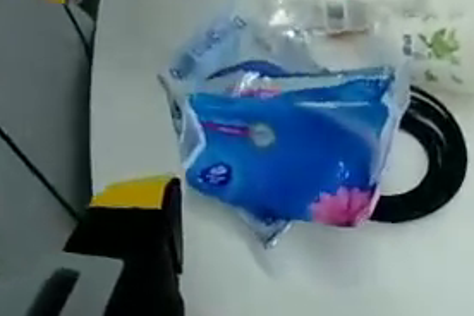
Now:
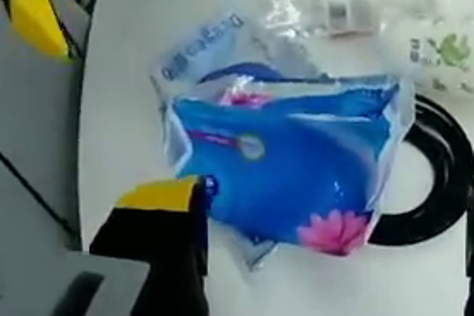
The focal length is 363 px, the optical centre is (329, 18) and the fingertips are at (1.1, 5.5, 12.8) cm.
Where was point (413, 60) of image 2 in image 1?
[406, 54]
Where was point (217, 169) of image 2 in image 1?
[229, 157]
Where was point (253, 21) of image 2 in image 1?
[255, 22]
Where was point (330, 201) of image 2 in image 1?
[337, 180]
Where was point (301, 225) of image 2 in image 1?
[312, 203]
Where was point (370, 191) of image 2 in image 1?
[374, 167]
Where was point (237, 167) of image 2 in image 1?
[249, 154]
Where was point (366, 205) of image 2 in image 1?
[370, 180]
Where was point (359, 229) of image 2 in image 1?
[364, 203]
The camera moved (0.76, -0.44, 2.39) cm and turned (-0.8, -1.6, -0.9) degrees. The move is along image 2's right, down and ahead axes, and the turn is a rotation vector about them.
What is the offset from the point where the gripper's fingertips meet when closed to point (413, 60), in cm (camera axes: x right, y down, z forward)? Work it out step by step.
Same point in image 1: (406, 54)
Lens distortion: small
Without the rotation = (406, 54) rotated by (0.8, 1.6, 0.9) degrees = (416, 50)
Parallax in y = 50 − 60 = -10 px
Pixels from centre = 50 − 18 = 32 px
Depth = (focal length × move down − pixels from centre × move ahead) ÷ parallax = (363 × (-0.44) − 32 × 2.39) ÷ (-10) = (-159.72 − 76.48) ÷ (-10) = -236.2 ÷ (-10) = 23.6 cm
Right of the camera ≈ 5.6 cm
Down from the camera ≈ 2.9 cm
From the fingertips = (right, down, depth) − fingertips = (5.6, 2.9, 23.6) − (1.1, 5.5, 12.8) = (4.5, -2.6, 10.8) cm
Would the fingertips close on that exact spot? no
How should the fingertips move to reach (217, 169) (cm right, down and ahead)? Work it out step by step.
Same point in image 1: (229, 157)
Lens distortion: too large to triangulate
Depth by eye ≈ 19.7 cm
Right of the camera ≈ -6.7 cm
Down from the camera ≈ 9.1 cm
From the fingertips = (right, down, depth) − fingertips = (-6.7, 9.1, 19.7) − (1.1, 5.5, 12.8) = (-7.8, 3.6, 6.9) cm
Would the fingertips close on that exact spot? no
